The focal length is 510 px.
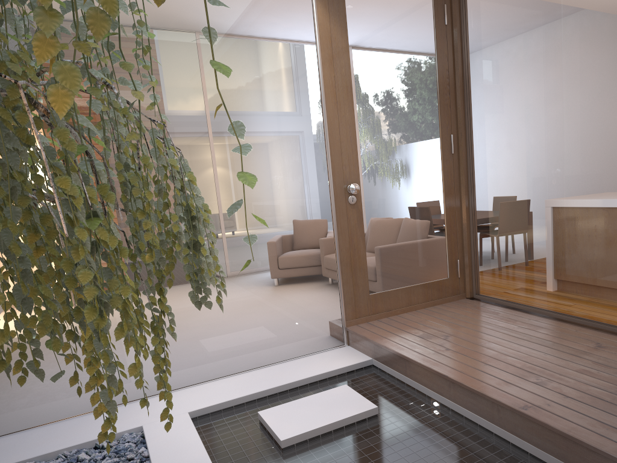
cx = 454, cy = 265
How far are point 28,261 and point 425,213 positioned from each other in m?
3.29

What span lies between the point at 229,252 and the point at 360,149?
3.64 feet

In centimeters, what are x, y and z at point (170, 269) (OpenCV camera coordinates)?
(-71, 1, 128)

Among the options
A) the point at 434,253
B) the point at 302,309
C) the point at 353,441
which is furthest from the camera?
the point at 434,253

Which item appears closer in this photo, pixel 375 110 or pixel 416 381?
pixel 416 381

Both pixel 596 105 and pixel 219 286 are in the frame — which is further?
pixel 596 105

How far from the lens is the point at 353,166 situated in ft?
11.6

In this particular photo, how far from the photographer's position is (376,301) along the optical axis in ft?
12.3

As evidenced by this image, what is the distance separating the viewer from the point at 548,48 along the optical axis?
127 inches

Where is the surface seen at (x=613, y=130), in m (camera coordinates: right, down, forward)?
(0.92, -0.78, 2.92)

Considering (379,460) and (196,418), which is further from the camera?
(196,418)

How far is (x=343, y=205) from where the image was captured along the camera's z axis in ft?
11.5

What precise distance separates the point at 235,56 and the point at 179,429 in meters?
2.12

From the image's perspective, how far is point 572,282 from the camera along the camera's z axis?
3.34m

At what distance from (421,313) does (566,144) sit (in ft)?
5.26

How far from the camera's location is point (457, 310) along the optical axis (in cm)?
385

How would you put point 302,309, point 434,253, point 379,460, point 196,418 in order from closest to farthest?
1. point 379,460
2. point 196,418
3. point 302,309
4. point 434,253

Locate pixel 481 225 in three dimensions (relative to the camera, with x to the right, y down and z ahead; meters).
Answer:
(0.24, -0.32, 4.03)

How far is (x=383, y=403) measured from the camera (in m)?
2.77

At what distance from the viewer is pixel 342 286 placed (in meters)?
3.57

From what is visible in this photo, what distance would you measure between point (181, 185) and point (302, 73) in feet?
7.83

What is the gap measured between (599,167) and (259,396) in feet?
7.84

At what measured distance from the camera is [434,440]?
2.34 metres
